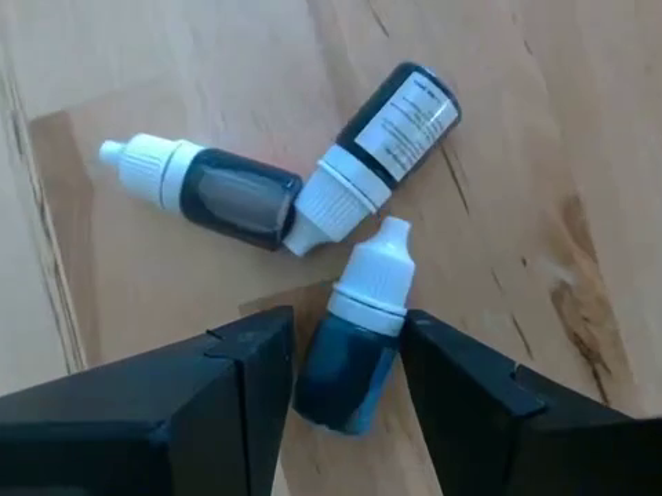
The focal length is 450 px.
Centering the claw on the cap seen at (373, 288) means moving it 3 millimeters right and 13 millimeters up.
